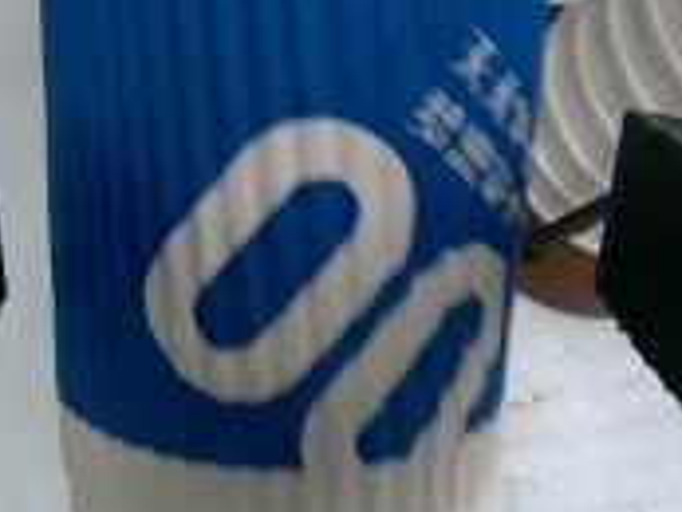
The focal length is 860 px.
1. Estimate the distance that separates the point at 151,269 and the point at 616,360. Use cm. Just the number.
21.8
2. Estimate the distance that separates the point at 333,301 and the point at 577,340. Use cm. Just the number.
20.2
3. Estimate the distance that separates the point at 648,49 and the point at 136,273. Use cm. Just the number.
16.3
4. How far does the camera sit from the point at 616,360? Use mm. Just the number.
275
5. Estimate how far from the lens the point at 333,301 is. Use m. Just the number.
0.084
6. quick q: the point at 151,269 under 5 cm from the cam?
no
